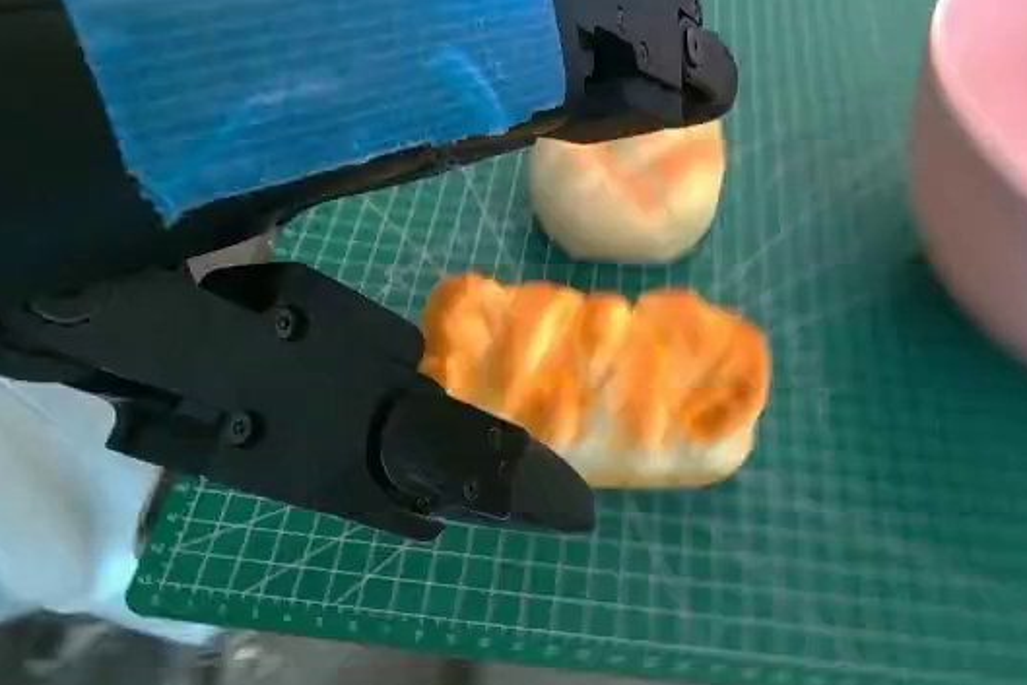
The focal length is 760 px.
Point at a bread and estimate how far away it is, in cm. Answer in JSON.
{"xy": [631, 198], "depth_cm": 28.1}
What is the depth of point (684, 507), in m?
0.248
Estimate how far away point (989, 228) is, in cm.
22.3
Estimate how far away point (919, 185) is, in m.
0.263
